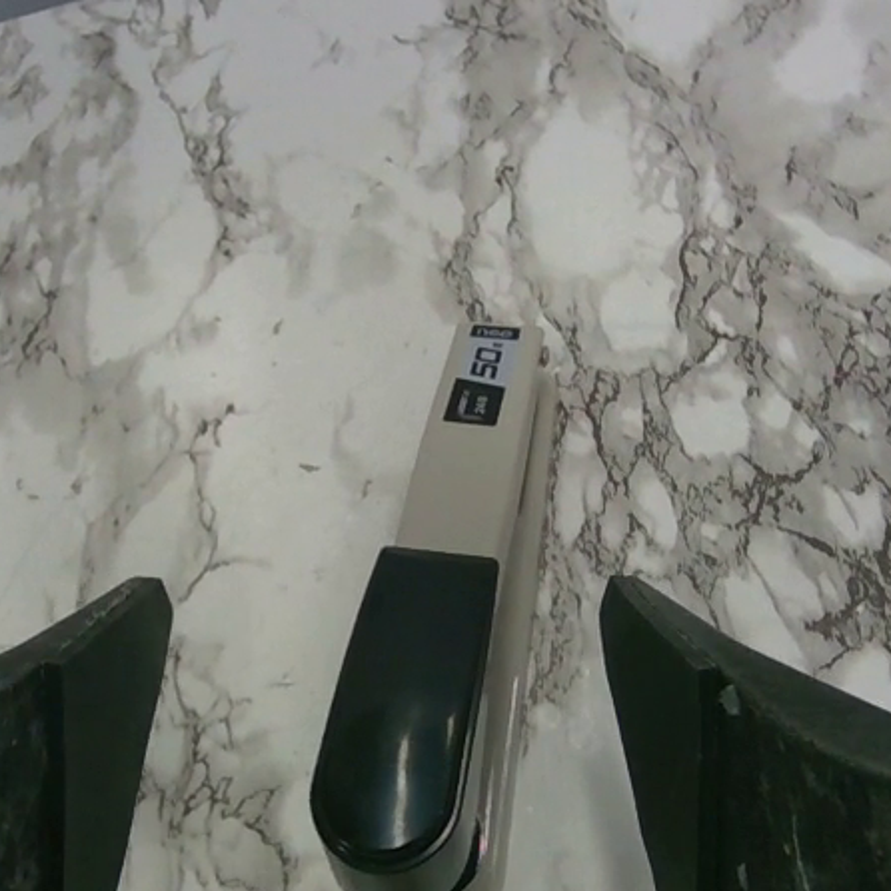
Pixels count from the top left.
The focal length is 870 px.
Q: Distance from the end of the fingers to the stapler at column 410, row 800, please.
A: Approximately 35 mm.
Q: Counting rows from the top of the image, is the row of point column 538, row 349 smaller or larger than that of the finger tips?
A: Smaller.
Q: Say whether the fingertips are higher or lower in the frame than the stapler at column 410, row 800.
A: Higher.
